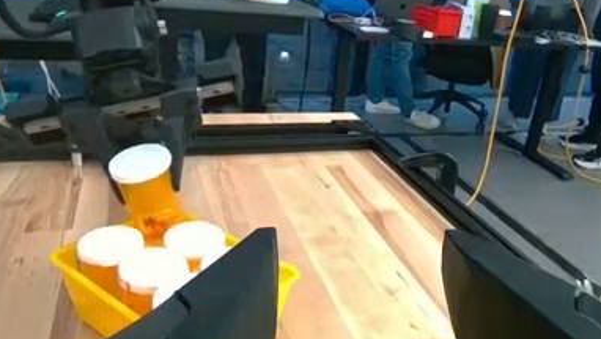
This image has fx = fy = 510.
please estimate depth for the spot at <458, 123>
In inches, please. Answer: It's about 143.4 in away.
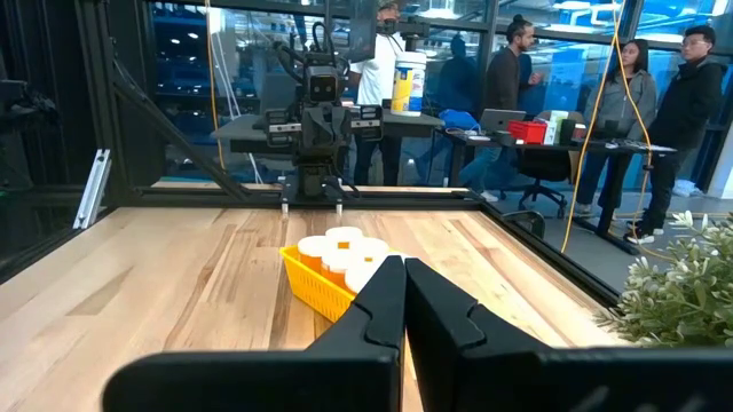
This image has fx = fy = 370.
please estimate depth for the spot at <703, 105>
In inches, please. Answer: It's about 101.8 in away.
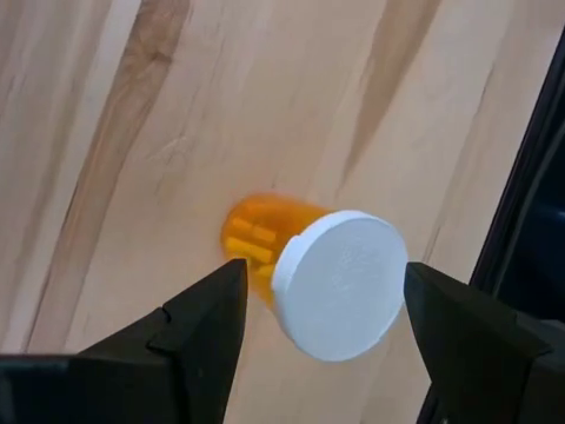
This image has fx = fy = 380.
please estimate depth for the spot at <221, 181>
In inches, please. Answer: It's about 6.4 in away.
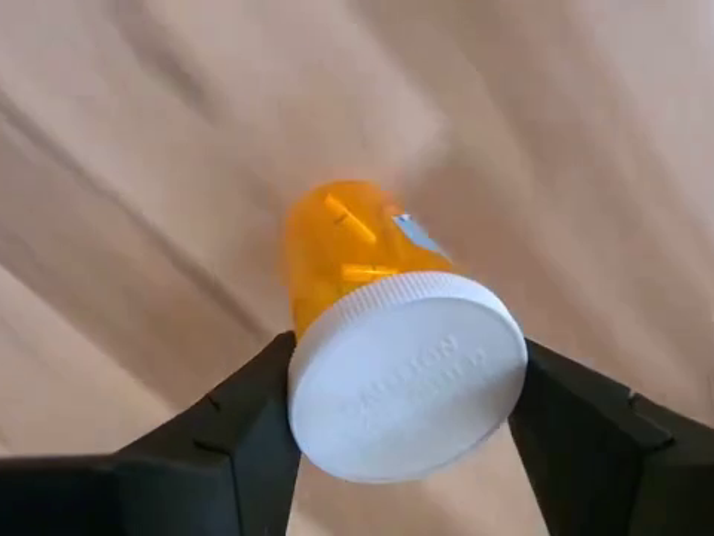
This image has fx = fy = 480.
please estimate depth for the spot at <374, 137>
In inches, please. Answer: It's about 5.9 in away.
